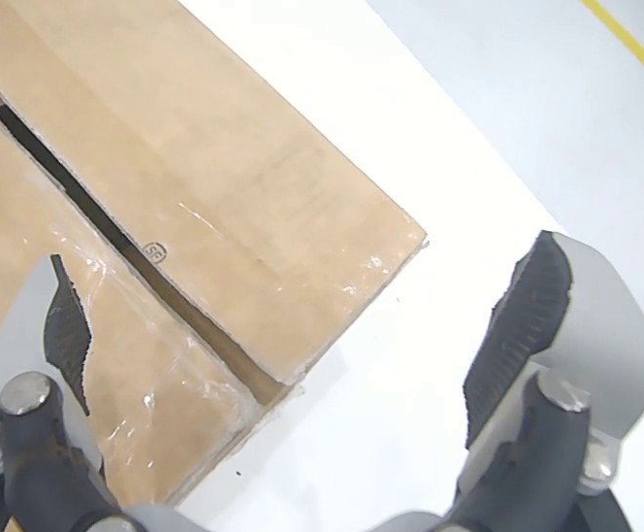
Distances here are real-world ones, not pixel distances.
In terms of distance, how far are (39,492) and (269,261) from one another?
0.491ft

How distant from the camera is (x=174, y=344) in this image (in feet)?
0.594

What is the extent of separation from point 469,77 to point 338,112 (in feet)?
3.950

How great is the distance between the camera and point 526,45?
1649 mm

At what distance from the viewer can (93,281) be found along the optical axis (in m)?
0.183

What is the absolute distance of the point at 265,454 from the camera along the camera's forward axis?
339mm

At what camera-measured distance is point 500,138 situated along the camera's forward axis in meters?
1.437

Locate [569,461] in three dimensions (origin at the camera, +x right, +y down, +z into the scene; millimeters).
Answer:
(36, 29, 72)

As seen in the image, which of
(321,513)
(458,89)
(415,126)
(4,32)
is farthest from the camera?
(458,89)

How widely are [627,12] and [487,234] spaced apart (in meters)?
2.148

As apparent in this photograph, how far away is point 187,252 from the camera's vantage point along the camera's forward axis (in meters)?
0.201

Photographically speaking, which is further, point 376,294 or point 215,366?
point 376,294

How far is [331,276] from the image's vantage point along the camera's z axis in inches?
8.62

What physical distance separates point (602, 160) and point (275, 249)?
165.7cm

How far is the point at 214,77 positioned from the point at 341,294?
0.137 meters

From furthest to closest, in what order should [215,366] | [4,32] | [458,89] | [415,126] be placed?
[458,89]
[415,126]
[4,32]
[215,366]

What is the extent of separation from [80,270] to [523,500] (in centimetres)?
17.5

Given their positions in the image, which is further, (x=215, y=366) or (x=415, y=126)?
(x=415, y=126)

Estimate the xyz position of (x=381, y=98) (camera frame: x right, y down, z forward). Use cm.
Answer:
(5.8, -17.8, 49.7)

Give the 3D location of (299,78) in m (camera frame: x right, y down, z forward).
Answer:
(-0.030, -0.194, 0.475)

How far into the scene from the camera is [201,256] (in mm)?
202

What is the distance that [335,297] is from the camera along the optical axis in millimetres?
215

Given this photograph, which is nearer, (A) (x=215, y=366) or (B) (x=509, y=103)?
(A) (x=215, y=366)
